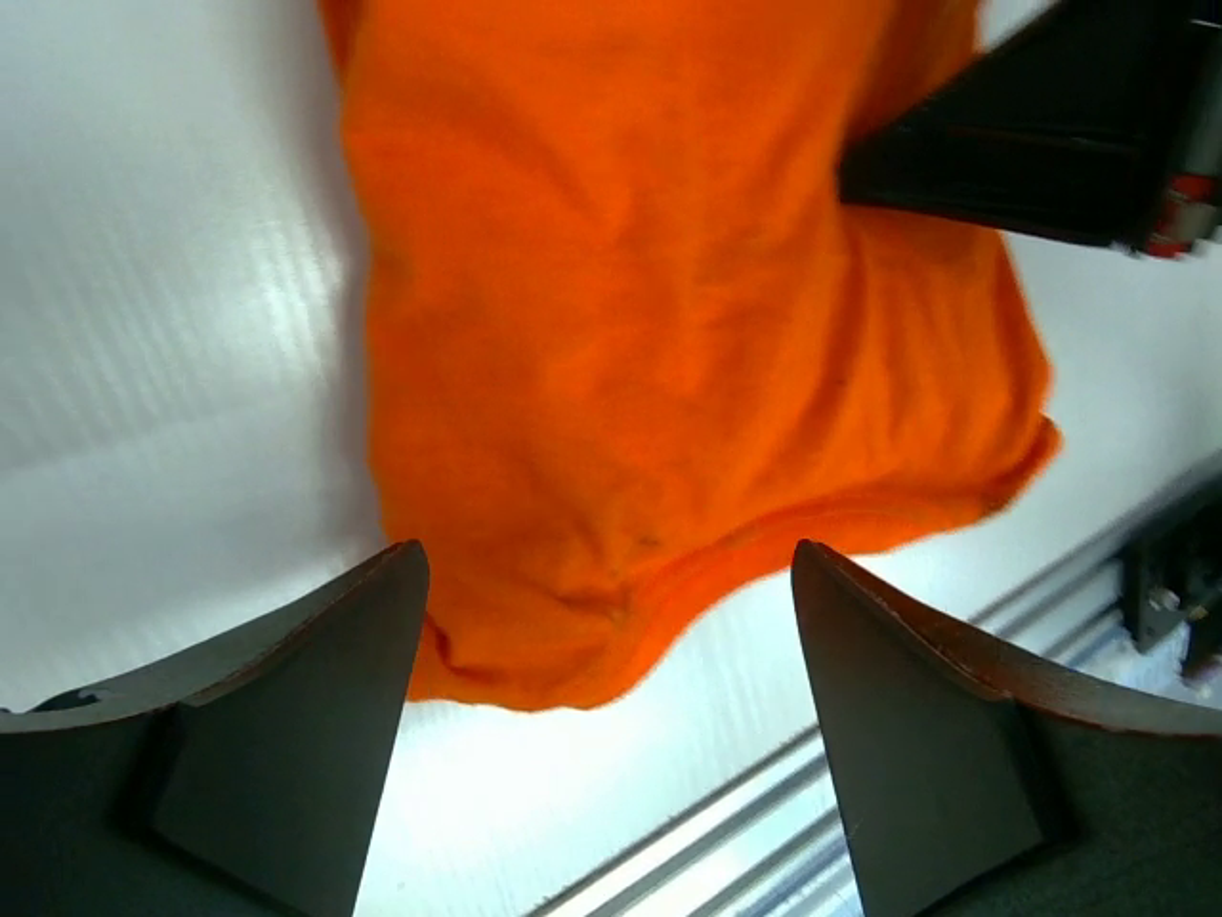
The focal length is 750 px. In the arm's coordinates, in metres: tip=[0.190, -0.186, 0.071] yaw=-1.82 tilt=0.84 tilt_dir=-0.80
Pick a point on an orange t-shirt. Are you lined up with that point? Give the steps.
Orange t-shirt: at (659, 363)
Spot straight below the gripper: (503, 512)
Error right in the picture ≈ 0.046 m
Error up in the picture ≈ 0.033 m
Picture right, in the arm's axes = (cos(yaw), sin(yaw)) = (cos(-1.82), sin(-1.82)) = (-0.247, -0.969)
Picture up, in the arm's axes = (-sin(yaw), cos(yaw)) = (0.969, -0.247)
Move = error right × picture right + error up × picture up = 0.046 × (-0.247, -0.969) + 0.033 × (0.969, -0.247) = (0.021, -0.053) m
New position = tip + move = (0.190, -0.186) + (0.021, -0.053) = (0.211, -0.239) m
Length of the move = √(0.021² + (-0.053)²) = 0.057 m
Lined up (within 0.02 m)? 0.057 ≥ 0.02, so no
